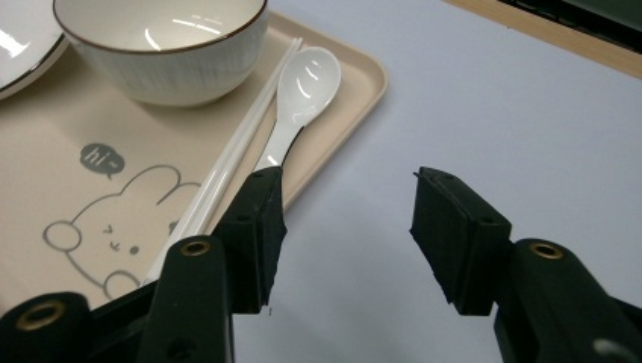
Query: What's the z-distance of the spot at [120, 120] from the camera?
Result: It's about 216 millimetres away.
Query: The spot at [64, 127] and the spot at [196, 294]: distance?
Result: ~215 millimetres
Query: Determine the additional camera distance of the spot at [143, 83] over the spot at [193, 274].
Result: Estimated 112 millimetres.
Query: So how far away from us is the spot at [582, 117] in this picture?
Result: That's 255 millimetres.
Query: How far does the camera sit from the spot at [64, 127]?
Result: About 209 millimetres.
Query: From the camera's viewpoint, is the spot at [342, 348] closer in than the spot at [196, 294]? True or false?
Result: False.
